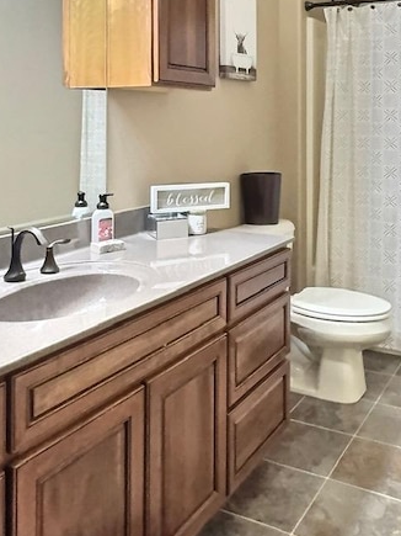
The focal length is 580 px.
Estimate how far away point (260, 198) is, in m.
2.719
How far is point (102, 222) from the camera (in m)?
1.891
